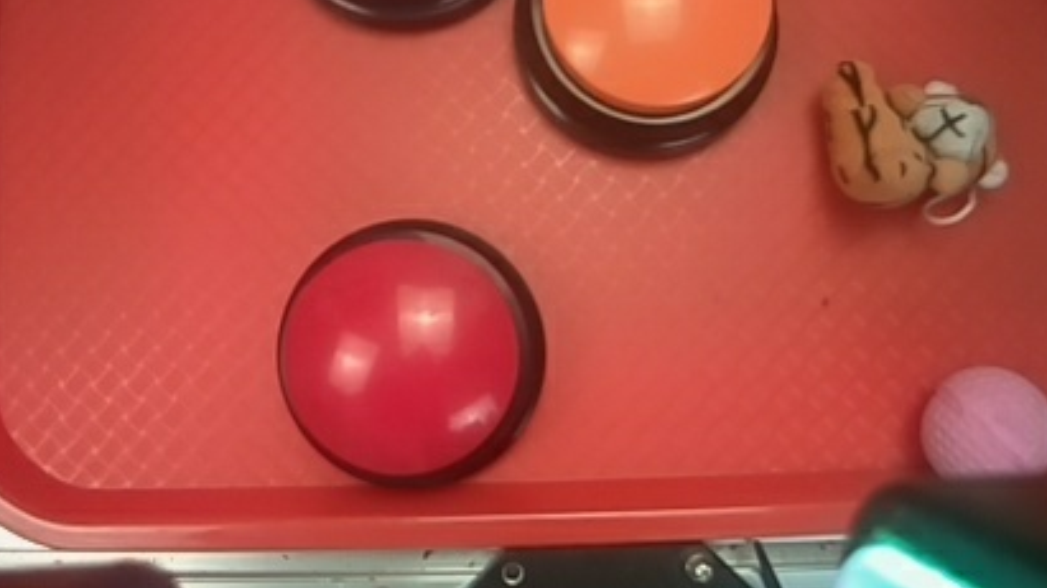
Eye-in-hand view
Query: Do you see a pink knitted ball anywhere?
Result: Yes.
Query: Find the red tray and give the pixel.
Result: [118, 204]
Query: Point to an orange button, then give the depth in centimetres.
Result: [658, 8], 25.6 cm
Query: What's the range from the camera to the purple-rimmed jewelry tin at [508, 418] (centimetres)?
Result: Purple-rimmed jewelry tin not found.
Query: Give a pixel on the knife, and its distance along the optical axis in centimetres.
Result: Not found.
